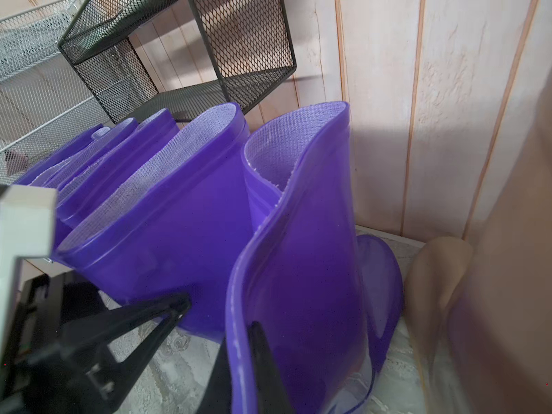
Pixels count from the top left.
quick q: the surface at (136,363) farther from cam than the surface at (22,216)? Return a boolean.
True

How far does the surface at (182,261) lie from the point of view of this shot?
16.3 centimeters

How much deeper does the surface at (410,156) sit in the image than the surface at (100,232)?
19.8 centimeters

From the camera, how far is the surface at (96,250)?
12.6 centimeters

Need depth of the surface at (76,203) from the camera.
17.2 centimeters

